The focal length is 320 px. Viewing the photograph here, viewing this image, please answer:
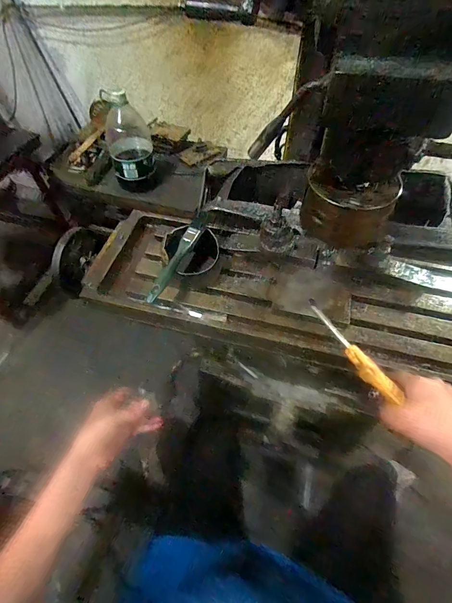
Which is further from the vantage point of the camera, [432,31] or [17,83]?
[17,83]

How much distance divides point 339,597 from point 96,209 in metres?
1.607

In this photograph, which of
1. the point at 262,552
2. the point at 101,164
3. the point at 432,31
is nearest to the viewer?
the point at 432,31

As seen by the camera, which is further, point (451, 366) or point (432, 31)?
point (451, 366)

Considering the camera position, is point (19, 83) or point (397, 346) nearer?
point (397, 346)

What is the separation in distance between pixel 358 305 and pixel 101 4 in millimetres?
1709

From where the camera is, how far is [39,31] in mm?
1511

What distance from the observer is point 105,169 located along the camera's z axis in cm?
148.3

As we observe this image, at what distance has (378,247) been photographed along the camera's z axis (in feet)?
1.760

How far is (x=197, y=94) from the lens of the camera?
1.582 m

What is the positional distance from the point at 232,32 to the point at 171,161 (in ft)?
1.840

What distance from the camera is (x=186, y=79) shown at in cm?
154.9

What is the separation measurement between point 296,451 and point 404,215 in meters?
0.577

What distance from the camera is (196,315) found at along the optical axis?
580mm

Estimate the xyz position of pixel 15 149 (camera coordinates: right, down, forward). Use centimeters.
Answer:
(-88.9, -64.1, 136.7)

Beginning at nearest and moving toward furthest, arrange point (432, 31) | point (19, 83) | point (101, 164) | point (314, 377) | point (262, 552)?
point (432, 31)
point (262, 552)
point (314, 377)
point (101, 164)
point (19, 83)

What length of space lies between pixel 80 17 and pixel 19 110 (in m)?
0.575

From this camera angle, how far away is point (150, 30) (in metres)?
1.413

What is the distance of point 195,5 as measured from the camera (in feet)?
1.482

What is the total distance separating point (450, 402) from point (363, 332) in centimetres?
17.9

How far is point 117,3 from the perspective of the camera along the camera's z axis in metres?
1.375

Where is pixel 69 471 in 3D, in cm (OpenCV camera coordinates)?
(-19.1, 20.7, 39.5)

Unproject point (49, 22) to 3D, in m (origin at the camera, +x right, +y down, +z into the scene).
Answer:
(-0.813, -1.284, 1.487)
